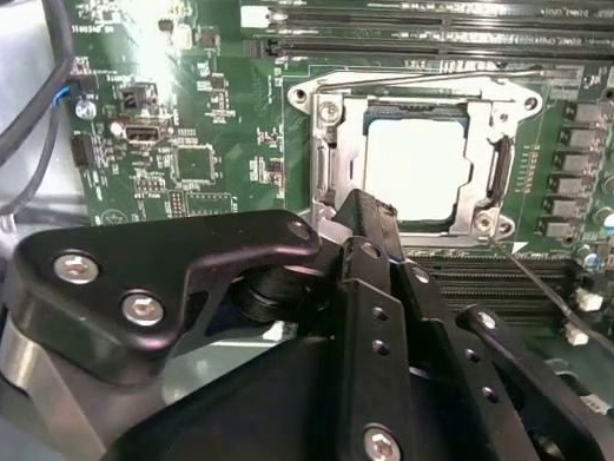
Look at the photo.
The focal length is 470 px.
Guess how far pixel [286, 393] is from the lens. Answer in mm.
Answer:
Around 74 mm.
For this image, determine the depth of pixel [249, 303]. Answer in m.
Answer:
Around 0.107 m.
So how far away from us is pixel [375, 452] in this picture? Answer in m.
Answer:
Around 0.061 m.
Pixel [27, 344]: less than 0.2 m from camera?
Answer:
Yes.
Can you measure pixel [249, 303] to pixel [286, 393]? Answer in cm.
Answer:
Around 3.6 cm.
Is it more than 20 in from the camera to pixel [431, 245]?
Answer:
No.
